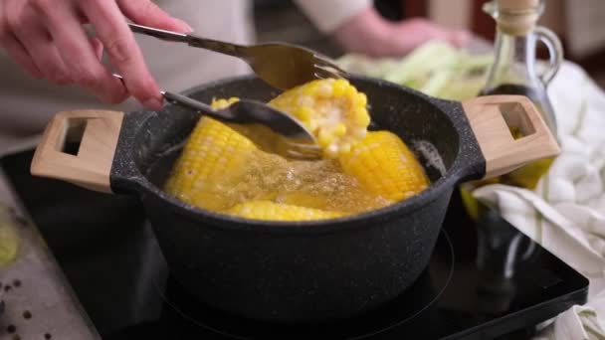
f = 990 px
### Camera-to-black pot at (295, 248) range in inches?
25.3 inches.

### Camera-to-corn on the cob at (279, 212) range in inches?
26.2 inches.

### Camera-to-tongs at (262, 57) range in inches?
29.7 inches.

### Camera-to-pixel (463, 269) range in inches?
29.8 inches.

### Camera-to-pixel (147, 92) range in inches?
27.6 inches.

